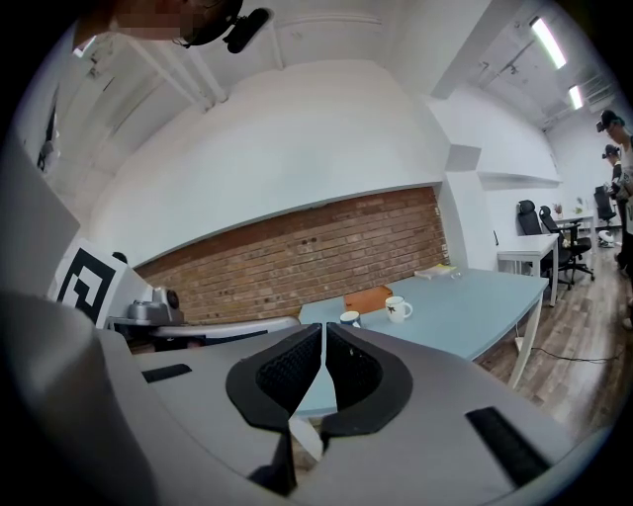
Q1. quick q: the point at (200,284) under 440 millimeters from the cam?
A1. no

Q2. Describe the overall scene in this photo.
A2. A gripper with black fingers points toward a light blue table holding cups and a flat brown item, in front of a brick wall with white wall above it. To the right, the room opens up to a white desk, black office chairs and people wearing headgear on a wood-look floor.

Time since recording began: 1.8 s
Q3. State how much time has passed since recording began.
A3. 1.8 seconds have passed since recording began.

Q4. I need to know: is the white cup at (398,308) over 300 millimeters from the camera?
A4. yes

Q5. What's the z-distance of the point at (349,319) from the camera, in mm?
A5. ~496 millimeters

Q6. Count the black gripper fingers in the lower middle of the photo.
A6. Two gripper fingers

